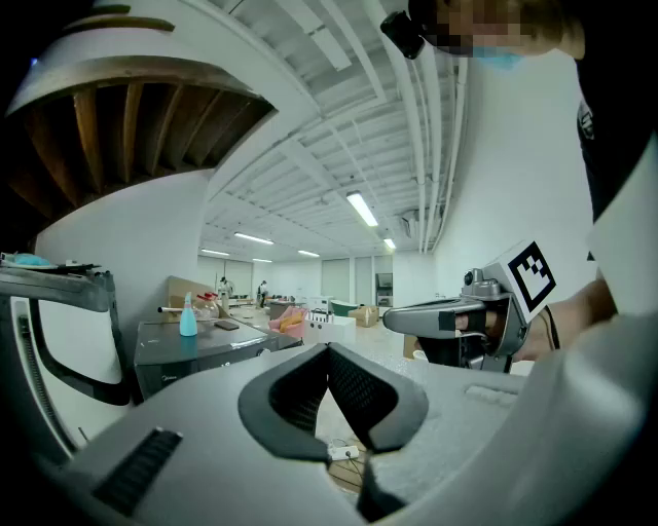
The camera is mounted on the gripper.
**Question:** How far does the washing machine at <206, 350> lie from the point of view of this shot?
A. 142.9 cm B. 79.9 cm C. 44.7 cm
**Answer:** C

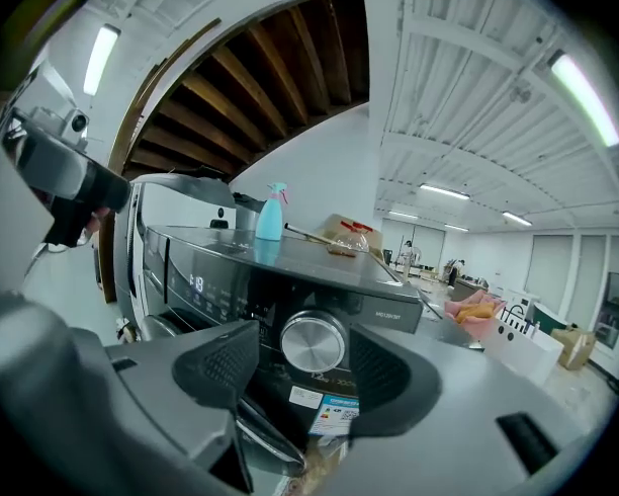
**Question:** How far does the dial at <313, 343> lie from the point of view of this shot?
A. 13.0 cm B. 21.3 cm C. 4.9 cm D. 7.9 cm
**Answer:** A

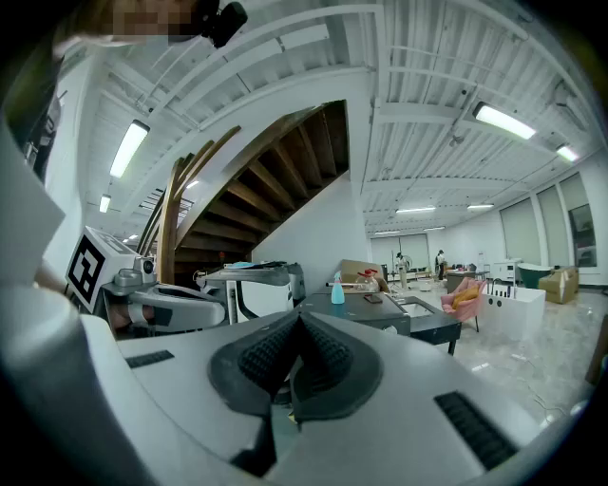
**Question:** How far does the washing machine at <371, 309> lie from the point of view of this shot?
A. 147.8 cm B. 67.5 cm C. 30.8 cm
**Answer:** B

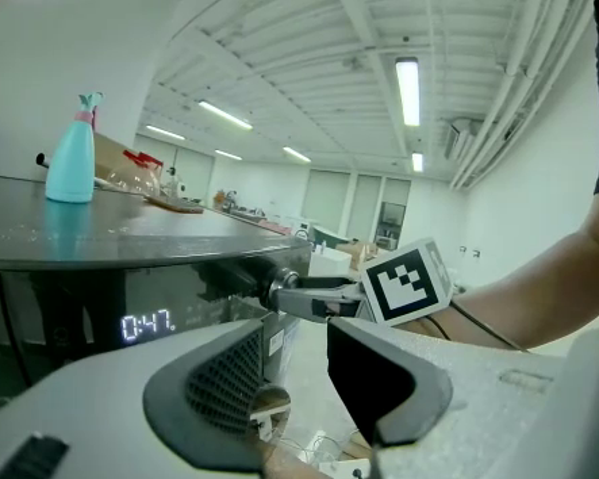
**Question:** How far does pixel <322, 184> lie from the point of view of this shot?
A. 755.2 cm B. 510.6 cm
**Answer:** B

